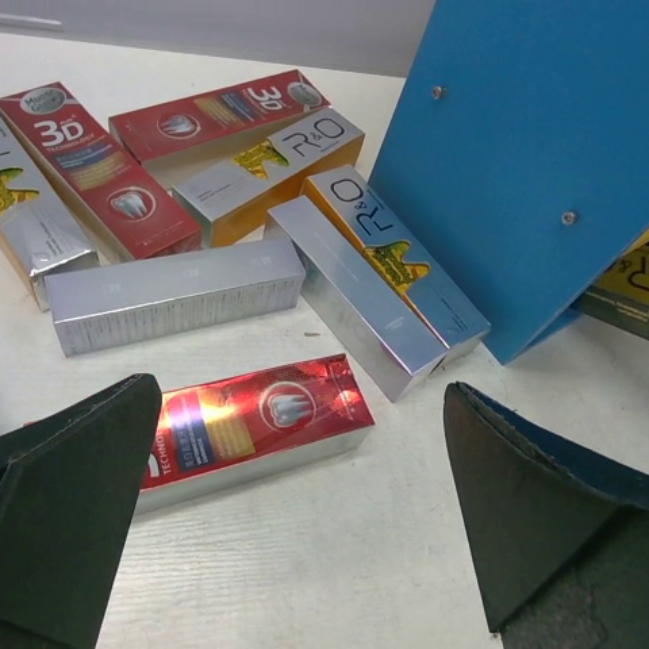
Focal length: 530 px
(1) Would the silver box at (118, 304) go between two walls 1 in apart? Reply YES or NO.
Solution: NO
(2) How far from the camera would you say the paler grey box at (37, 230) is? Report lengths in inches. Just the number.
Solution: 13.8
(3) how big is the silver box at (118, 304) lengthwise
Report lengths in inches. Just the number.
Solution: 6.5
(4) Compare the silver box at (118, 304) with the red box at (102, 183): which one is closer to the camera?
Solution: silver box
